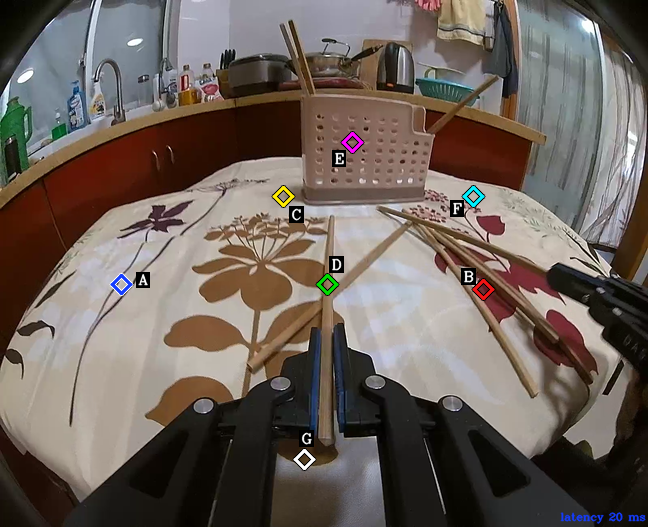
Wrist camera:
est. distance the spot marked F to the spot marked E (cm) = 27.7
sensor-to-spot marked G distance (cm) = 9.9
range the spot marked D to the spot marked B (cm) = 14.5
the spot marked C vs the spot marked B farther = spot marked C
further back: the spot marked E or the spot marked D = spot marked E
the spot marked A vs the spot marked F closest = spot marked A
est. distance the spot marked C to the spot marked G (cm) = 33.1
